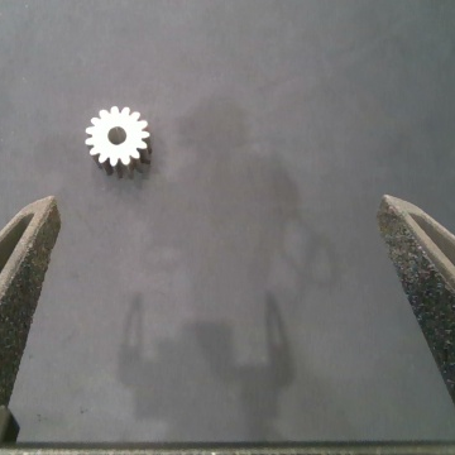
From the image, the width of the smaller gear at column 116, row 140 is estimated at 47 mm.
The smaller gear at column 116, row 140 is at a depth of 341 mm.
